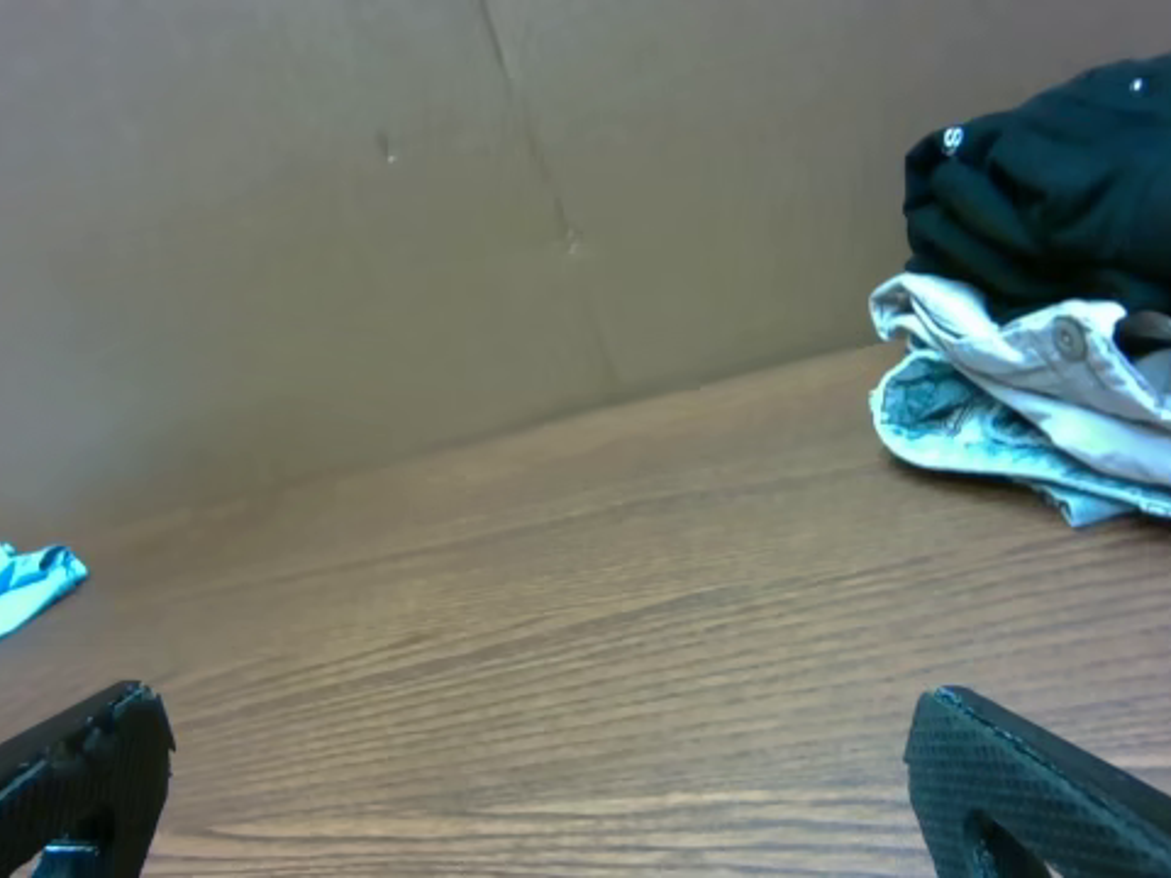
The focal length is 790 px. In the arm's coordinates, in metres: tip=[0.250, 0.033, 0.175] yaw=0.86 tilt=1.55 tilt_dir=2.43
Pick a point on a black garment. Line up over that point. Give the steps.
Black garment: pixel (1133, 193)
Going straight down, the gripper lands: below the picture
Gap right in the picture ≈ 0.228 m
Gap up in the picture ≈ 0.249 m
Picture right, in the arm's axes = (cos(yaw), sin(yaw)) = (cos(0.86), sin(0.86)) = (0.652, 0.758)
Picture up, in the arm's axes = (-sin(yaw), cos(yaw)) = (-0.758, 0.652)
Move = gap right · picture right + gap up · picture up = 0.228 · (0.652, 0.758) + 0.249 · (-0.758, 0.652) = (-0.040, 0.335) m
Goal = tip + move = (0.250, 0.033) + (-0.040, 0.335) = (0.210, 0.368) m
Length of the move = √((-0.040)² + 0.335²) = 0.337 m
Lined up before moving (within 0.02 m)? 0.337 ≥ 0.02, so no
